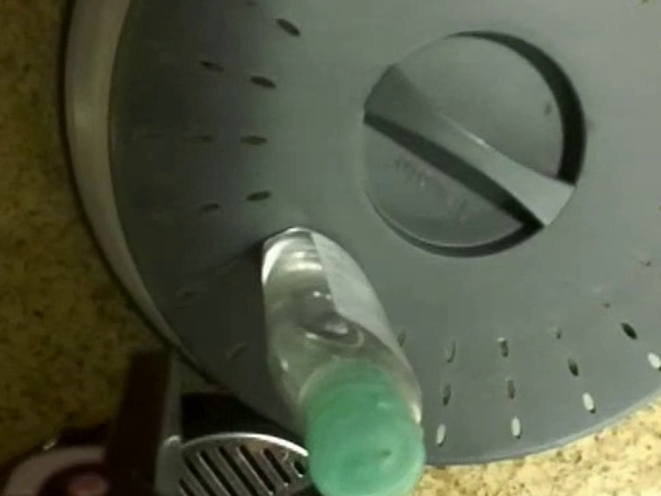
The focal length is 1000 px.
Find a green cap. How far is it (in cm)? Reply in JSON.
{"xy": [363, 437], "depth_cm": 19.4}
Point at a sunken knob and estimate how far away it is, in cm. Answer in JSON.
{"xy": [459, 161], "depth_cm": 29.1}
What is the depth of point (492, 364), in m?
0.313
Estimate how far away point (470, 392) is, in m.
0.316
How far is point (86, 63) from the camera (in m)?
0.318
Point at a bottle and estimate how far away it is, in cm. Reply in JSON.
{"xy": [336, 347], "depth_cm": 21.7}
